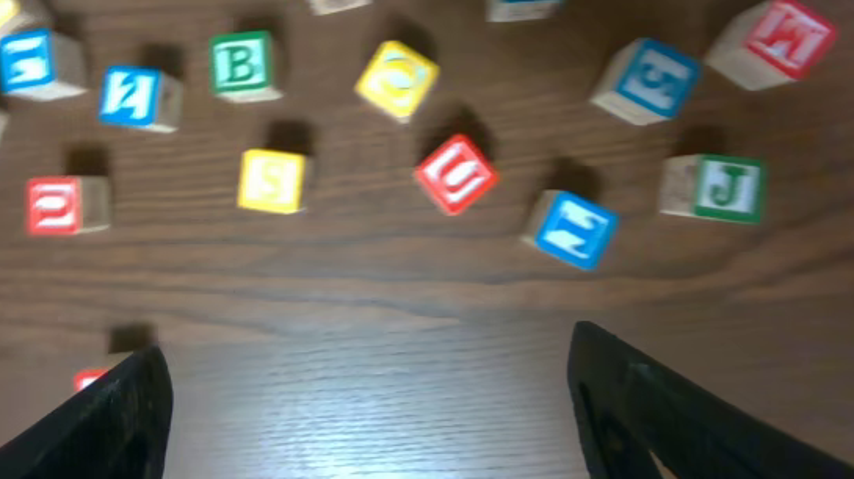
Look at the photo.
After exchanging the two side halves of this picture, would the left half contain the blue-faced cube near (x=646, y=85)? Yes
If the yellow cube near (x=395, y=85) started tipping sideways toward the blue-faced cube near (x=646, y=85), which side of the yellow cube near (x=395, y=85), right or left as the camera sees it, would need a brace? Right
